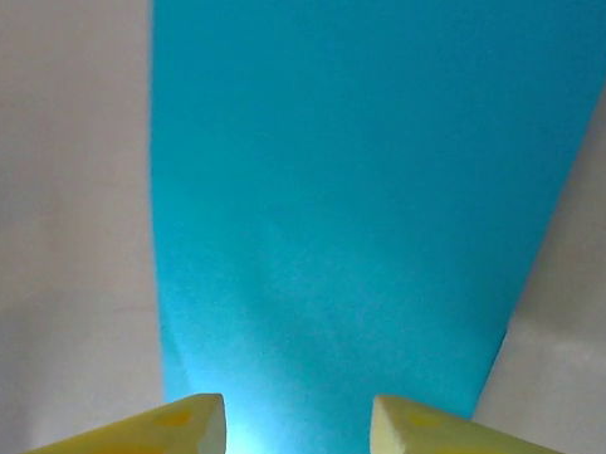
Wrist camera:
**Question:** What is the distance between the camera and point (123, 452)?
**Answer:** That's 7.0 centimetres.

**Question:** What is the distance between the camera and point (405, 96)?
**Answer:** That's 9.8 centimetres.

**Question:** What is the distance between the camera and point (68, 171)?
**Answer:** That's 15.9 centimetres.

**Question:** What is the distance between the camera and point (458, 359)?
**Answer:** That's 11.3 centimetres.

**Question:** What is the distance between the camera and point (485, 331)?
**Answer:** That's 10.8 centimetres.

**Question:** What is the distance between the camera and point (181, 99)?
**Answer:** That's 12.5 centimetres.

